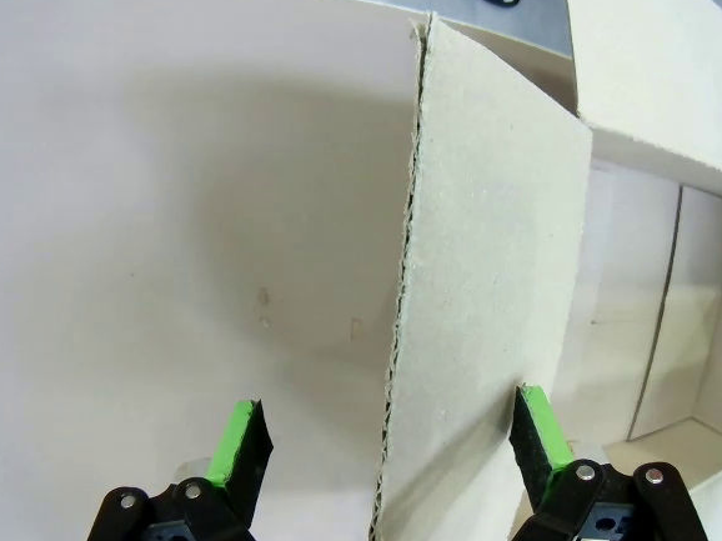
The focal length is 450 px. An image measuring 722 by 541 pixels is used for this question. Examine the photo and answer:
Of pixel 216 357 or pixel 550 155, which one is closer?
pixel 550 155

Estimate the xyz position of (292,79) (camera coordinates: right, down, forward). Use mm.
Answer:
(-36, -101, 223)

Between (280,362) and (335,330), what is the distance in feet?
0.12

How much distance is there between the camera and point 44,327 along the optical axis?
0.21m

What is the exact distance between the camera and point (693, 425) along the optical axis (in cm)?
38.2

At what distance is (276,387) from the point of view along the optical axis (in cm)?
25.6

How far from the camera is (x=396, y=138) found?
0.806 feet

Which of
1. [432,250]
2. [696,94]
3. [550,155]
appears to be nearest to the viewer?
[432,250]

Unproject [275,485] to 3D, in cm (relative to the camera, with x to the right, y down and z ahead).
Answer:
(-5.6, 14.1, 27.1)

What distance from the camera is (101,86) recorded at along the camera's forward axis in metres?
0.20

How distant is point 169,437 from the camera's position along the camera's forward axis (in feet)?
0.80

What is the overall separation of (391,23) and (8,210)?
9.38 inches

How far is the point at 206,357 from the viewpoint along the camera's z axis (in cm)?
24.1

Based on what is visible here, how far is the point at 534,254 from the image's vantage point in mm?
137

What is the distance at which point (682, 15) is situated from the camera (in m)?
0.18

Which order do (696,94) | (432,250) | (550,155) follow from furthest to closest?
1. (696,94)
2. (550,155)
3. (432,250)

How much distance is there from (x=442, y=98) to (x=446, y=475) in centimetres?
10.8

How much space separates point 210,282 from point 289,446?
4.51 inches

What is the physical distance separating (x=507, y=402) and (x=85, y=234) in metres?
0.21

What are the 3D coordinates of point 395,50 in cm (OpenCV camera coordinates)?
(2.0, -12.4, 23.5)

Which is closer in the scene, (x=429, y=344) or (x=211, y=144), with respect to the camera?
(x=429, y=344)

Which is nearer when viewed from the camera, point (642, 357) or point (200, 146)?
point (200, 146)

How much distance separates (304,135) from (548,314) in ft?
0.50
